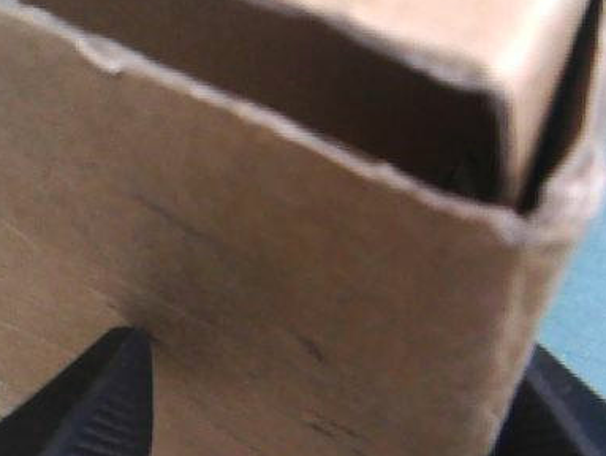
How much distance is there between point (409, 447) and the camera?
11.0 centimetres

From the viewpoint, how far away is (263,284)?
3.80 inches

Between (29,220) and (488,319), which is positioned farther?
(29,220)

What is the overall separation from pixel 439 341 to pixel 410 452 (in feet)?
0.099

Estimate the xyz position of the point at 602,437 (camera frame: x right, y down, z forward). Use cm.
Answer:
(3.3, 2.3, 9.0)

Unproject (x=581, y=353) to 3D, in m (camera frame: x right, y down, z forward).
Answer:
(0.086, 0.039, 0.245)

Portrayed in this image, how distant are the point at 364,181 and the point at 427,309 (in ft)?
0.059

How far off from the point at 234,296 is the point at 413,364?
0.083 feet

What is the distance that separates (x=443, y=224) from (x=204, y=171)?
2.8cm

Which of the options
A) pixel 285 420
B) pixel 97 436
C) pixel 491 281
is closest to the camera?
pixel 491 281

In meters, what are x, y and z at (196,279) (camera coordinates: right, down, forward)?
(-0.014, 0.007, 0.105)

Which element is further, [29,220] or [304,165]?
[29,220]

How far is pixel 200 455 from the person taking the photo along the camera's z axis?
0.533ft

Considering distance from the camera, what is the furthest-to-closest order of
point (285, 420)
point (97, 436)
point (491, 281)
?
point (285, 420), point (97, 436), point (491, 281)

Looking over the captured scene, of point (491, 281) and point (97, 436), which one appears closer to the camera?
point (491, 281)

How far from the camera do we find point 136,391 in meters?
0.112

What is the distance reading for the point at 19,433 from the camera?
89mm

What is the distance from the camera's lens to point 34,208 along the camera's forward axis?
0.117m

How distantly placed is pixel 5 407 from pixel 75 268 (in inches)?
6.07

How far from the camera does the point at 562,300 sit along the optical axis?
251 mm

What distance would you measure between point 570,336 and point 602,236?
0.035 meters

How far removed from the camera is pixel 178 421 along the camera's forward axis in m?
0.155

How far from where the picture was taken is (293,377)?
0.368ft
